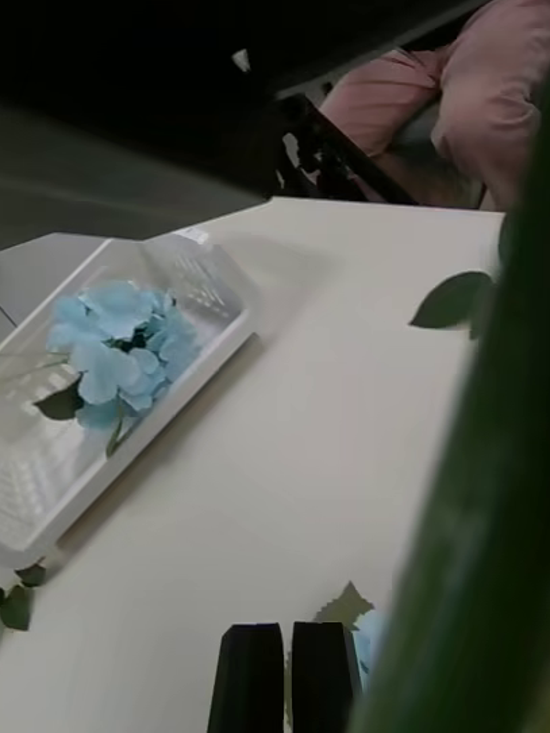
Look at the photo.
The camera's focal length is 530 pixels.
Operator: Is the spot at (288, 258) less than 130 cm from the camera?
A) Yes
B) No
Robot: A
Operator: Find the distance between the spot at (347, 259) and the spot at (299, 254).
A) 4.5 cm
B) 2.4 cm
C) 8.4 cm
Robot: C
Operator: How far off is the spot at (300, 456) from the spot at (403, 303)?
A) 1.7 cm
B) 3.6 cm
C) 7.9 cm
D) 17.1 cm
Robot: D
Operator: What's the 3D distance the spot at (352, 555) to the spot at (288, 258)?
A) 27.5 cm
B) 39.3 cm
Robot: B
Operator: Given the spot at (76, 471) and the spot at (403, 303), return the one closer to the camera.
A) the spot at (403, 303)
B) the spot at (76, 471)
Robot: A
Operator: the depth at the spot at (300, 456)?
A) 380.1 cm
B) 43.5 cm
C) 184.6 cm
D) 89.6 cm
Robot: B
